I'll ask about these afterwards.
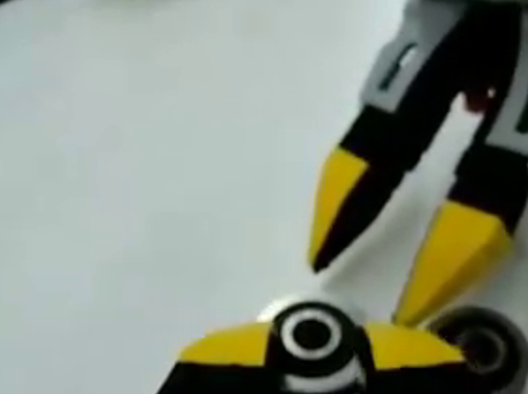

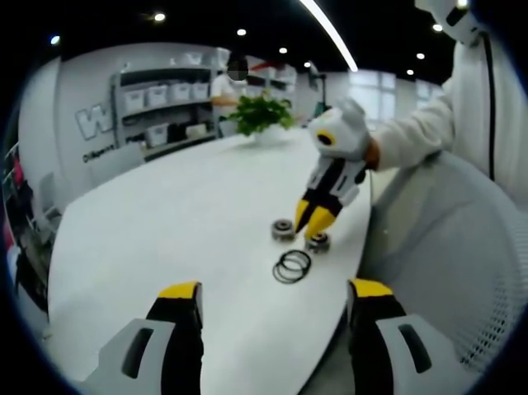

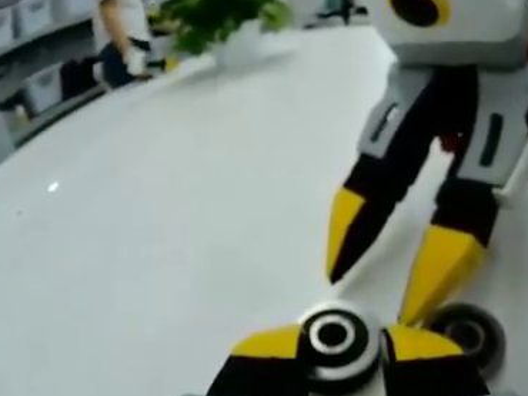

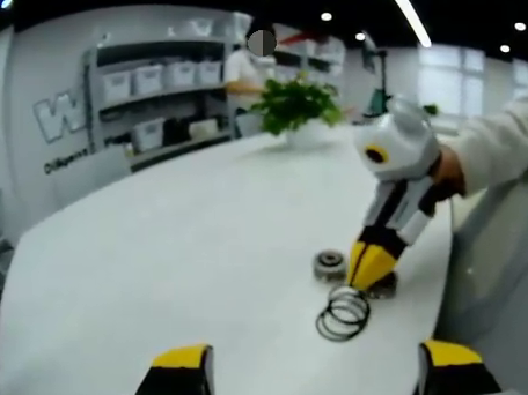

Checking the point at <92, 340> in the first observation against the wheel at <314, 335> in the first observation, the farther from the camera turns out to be the point at <92, 340> in the first observation.
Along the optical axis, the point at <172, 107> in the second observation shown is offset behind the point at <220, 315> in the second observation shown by 1909mm.
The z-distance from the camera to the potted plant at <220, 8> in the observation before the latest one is 634mm.
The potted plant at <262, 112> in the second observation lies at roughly 830mm from the camera.
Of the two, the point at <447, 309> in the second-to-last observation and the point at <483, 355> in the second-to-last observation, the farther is the point at <447, 309> in the second-to-last observation.
